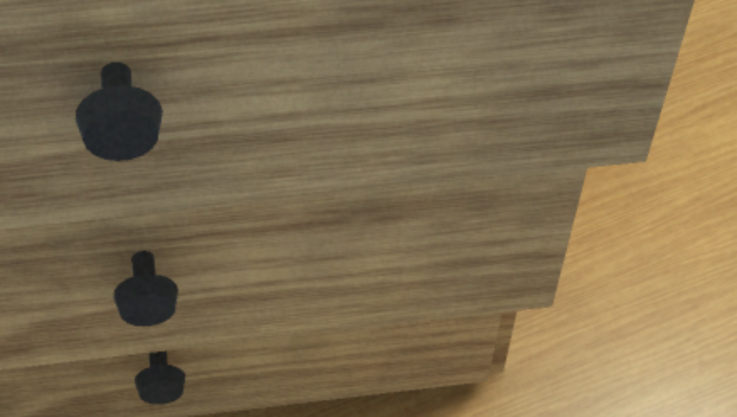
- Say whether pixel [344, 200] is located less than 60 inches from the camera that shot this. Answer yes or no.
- yes
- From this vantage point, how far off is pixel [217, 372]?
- About 32.1 inches from the camera.
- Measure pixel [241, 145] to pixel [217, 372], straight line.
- They're about 13.2 inches apart.
